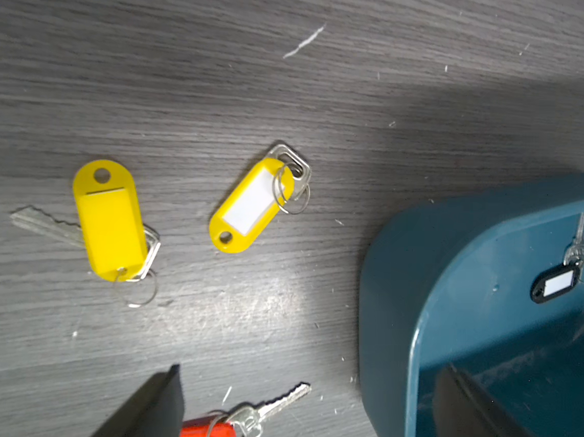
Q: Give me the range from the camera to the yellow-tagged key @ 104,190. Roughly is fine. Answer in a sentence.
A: The yellow-tagged key @ 104,190 appears at a camera distance of 14 cm.
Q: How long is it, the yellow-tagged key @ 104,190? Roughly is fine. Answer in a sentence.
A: At its longest, the yellow-tagged key @ 104,190 measures roughly 5 cm.
